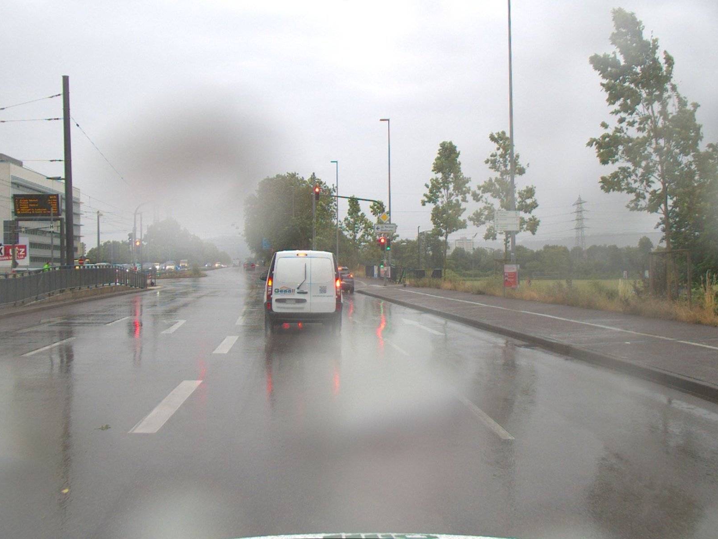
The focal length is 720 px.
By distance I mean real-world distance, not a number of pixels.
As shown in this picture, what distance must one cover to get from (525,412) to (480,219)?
2612 cm

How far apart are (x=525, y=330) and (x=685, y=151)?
7.41 meters

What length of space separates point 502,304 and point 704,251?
40.9 m

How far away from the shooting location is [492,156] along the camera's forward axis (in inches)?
1331

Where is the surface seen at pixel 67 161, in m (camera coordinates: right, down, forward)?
(-12.05, -4.28, 29.74)

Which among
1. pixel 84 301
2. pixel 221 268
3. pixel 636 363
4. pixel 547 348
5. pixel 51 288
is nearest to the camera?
pixel 636 363

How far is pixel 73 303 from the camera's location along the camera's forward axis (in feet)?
85.0

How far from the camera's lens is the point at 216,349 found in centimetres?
1274

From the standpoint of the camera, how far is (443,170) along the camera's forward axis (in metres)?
44.3

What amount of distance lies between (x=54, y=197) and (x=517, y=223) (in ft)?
58.9

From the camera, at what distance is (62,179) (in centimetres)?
2986

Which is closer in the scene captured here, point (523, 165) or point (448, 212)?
point (523, 165)

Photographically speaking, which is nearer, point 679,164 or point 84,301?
point 679,164

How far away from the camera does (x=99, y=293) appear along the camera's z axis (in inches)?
1260

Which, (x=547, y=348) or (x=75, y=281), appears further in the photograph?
(x=75, y=281)

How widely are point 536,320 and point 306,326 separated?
19.3 ft

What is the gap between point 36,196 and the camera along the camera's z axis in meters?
27.2

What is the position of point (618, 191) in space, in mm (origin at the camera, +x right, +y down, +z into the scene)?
(7298, -2104, 20583)

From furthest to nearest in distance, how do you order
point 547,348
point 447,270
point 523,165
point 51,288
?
point 447,270 → point 523,165 → point 51,288 → point 547,348

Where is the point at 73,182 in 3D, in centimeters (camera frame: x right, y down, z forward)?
(-1189, -345, 2992)

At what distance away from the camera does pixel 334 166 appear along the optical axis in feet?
166

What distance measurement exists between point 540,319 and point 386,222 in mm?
32922

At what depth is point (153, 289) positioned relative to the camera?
4407 centimetres
